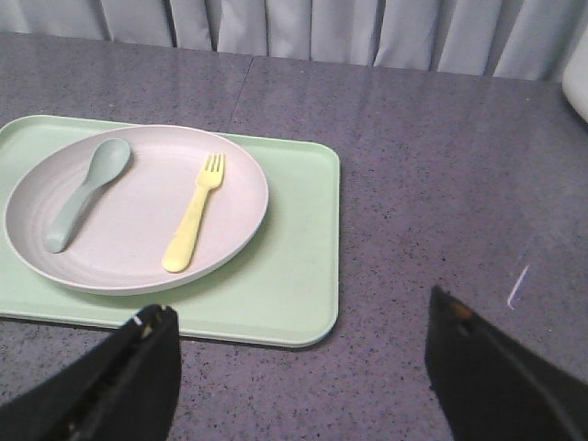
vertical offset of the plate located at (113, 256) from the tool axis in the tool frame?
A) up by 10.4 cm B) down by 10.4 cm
B
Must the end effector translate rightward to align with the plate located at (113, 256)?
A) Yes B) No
B
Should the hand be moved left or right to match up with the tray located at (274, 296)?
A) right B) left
B
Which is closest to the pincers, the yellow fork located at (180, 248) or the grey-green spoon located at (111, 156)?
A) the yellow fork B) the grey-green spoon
A
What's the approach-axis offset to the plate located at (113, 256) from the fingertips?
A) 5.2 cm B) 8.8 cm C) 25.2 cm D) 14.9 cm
C
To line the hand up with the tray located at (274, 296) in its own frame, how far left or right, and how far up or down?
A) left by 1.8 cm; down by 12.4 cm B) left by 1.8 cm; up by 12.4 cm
A
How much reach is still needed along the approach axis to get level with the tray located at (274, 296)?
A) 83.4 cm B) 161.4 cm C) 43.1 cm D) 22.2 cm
D
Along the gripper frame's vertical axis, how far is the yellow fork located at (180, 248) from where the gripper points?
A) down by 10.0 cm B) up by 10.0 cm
A
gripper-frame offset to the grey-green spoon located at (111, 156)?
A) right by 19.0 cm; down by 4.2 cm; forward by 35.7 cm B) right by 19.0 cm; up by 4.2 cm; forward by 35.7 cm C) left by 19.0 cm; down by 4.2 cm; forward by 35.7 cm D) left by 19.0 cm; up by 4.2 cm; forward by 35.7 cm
C
